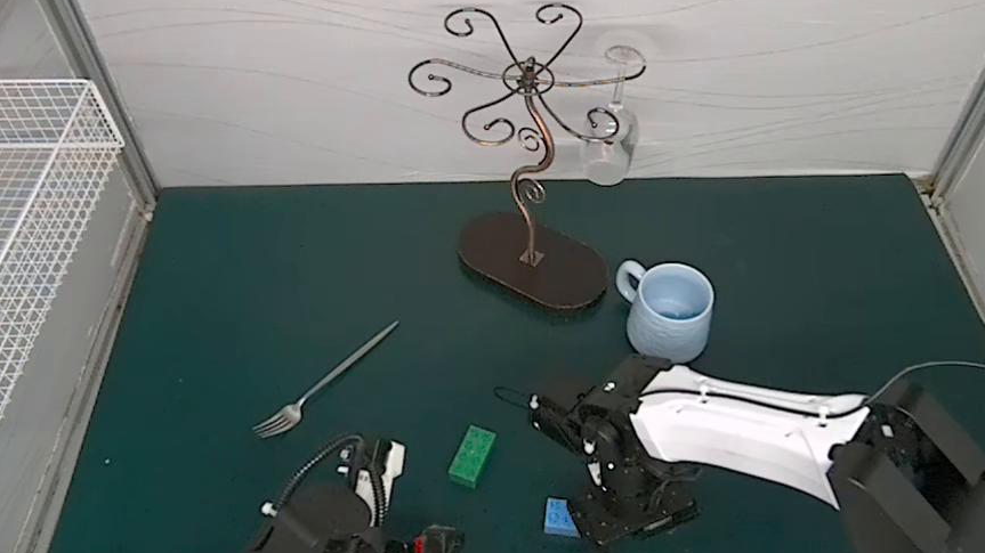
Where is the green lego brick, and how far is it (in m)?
(469, 465), 0.943 m
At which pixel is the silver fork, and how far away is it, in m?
(283, 423), 0.975 m
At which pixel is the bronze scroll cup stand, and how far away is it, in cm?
(518, 260), 113.1 cm
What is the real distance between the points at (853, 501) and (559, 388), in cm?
31.3
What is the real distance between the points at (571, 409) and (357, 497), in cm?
20.4
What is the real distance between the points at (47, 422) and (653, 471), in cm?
76.3
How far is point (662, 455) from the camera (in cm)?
66.0
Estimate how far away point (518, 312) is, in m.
1.121
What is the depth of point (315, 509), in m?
0.622
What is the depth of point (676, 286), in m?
1.069
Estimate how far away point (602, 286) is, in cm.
110.2
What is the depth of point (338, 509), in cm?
63.2
